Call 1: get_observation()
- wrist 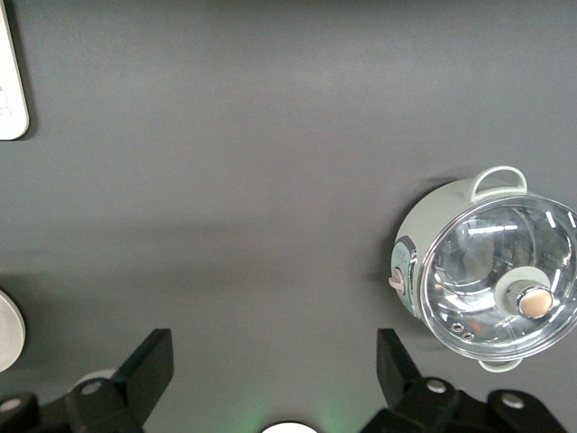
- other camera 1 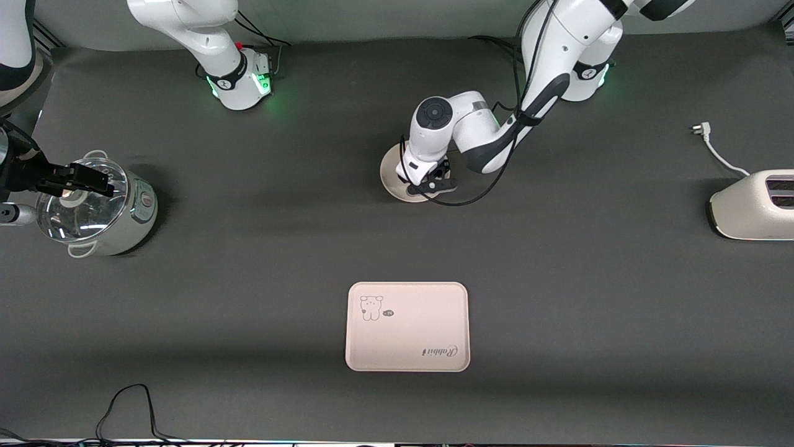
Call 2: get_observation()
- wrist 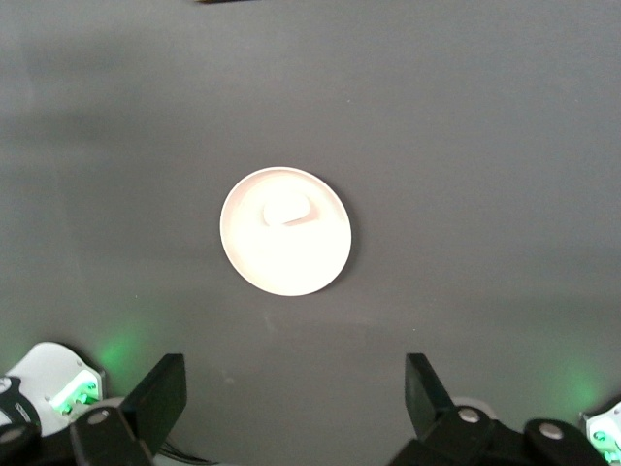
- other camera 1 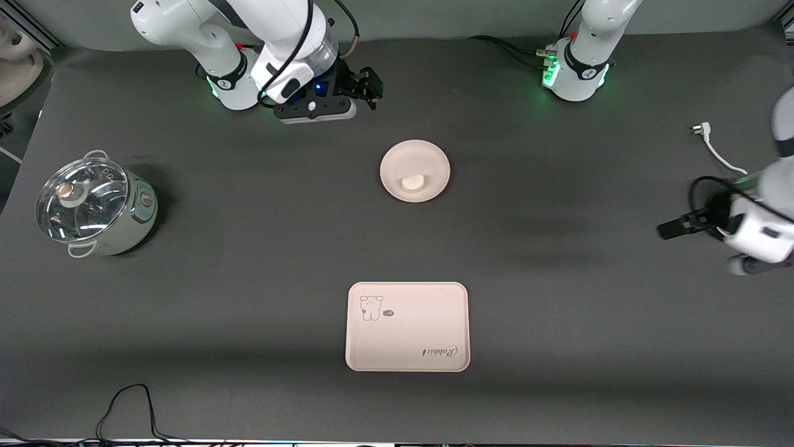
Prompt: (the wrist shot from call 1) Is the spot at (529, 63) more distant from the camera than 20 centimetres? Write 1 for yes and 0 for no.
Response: 1

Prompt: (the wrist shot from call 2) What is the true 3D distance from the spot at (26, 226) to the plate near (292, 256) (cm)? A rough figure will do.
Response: 47

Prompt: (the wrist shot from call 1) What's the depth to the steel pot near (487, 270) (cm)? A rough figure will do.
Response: 57

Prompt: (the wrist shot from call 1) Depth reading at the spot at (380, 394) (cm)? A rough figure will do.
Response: 66

